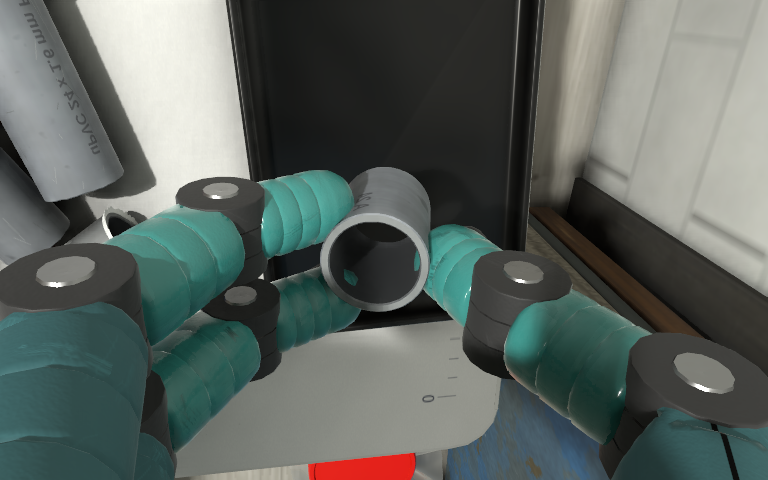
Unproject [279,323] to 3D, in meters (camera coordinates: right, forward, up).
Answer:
(-0.022, 0.115, -0.017)

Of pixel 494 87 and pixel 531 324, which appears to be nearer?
pixel 531 324

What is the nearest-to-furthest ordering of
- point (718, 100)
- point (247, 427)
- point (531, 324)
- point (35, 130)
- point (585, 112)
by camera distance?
1. point (531, 324)
2. point (35, 130)
3. point (247, 427)
4. point (718, 100)
5. point (585, 112)

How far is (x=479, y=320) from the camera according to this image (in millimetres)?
104

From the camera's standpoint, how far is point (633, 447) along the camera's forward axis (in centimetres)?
7.3

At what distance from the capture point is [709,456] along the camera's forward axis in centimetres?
6.6

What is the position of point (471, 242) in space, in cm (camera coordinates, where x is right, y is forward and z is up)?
(1.8, 11.5, -0.1)

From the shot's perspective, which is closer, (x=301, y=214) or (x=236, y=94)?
(x=301, y=214)

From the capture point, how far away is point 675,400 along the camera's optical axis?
0.246 ft

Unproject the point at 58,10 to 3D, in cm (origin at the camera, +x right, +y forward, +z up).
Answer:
(-9.6, 16.3, 6.8)

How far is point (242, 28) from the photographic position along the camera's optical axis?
0.17 m

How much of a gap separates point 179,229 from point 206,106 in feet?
0.34

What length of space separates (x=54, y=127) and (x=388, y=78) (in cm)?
10.0

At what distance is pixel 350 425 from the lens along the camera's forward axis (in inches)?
9.54

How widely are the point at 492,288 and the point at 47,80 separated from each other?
0.13 metres

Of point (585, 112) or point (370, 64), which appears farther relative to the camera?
point (585, 112)

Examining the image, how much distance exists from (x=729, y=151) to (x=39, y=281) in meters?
0.38

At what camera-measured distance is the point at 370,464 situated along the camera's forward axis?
1.339ft

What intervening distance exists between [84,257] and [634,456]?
78mm

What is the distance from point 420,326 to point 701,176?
0.820ft

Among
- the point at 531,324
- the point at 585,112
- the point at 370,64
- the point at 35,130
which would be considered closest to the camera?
the point at 531,324

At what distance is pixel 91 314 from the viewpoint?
6.8cm

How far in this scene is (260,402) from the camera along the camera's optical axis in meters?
0.23
